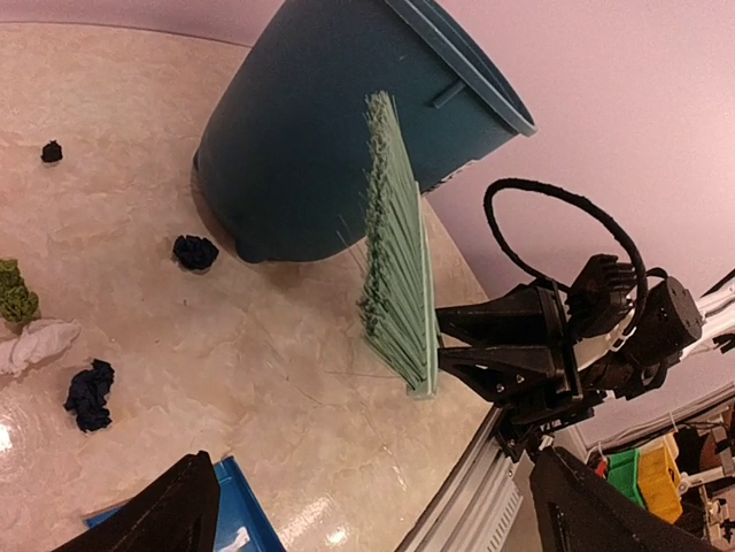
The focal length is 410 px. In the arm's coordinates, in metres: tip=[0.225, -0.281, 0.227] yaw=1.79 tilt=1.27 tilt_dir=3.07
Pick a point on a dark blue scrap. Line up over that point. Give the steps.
Dark blue scrap: at (90, 385)
Where the gripper would land: (156, 510)
Error right in the picture ≈ -0.066 m
Error up in the picture ≈ 0.067 m
Picture right, in the arm's axes = (cos(yaw), sin(yaw)) = (cos(1.79), sin(1.79)) = (-0.217, 0.976)
Picture up, in the arm's axes = (-sin(yaw), cos(yaw)) = (-0.976, -0.217)
Move = error right * picture right + error up * picture up = -0.066 * (-0.217, 0.976) + 0.067 * (-0.976, -0.217) = (-0.051, -0.079) m
Goal = tip + move = (0.225, -0.281) + (-0.051, -0.079) = (0.174, -0.360) m
Length of the move = sqrt((-0.051)^2 + (-0.079)^2) = 0.094 m
Already lined up (within 0.02 m)? 0.094 >= 0.02, so no
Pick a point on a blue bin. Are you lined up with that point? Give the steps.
Blue bin: at (281, 160)
Where the gripper would land: (156, 510)
Error right in the picture ≈ -0.004 m
Error up in the picture ≈ 0.239 m
Picture right, in the arm's axes = (cos(yaw), sin(yaw)) = (cos(1.79), sin(1.79)) = (-0.217, 0.976)
Picture up, in the arm's axes = (-sin(yaw), cos(yaw)) = (-0.976, -0.217)
Move = error right * picture right + error up * picture up = -0.004 * (-0.217, 0.976) + 0.239 * (-0.976, -0.217) = (-0.232, -0.056) m
Goal = tip + move = (0.225, -0.281) + (-0.232, -0.056) = (-0.007, -0.337) m
Length of the move = sqrt((-0.232)^2 + (-0.056)^2) = 0.239 m
Lined up (within 0.02 m)? 0.239 >= 0.02, so no
